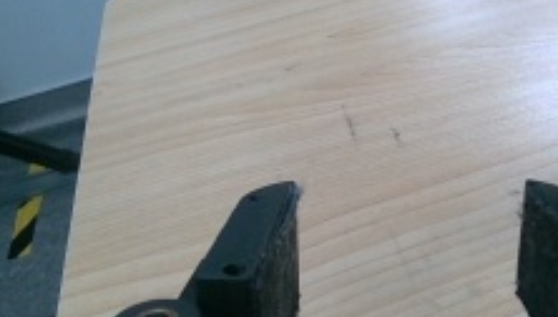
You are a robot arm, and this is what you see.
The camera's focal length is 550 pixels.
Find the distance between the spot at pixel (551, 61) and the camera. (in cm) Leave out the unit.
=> 29.4
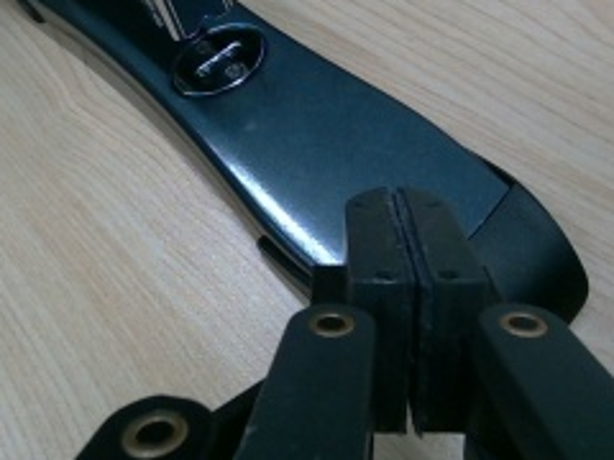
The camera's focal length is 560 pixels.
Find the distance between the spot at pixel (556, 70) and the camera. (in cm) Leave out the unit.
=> 15.0
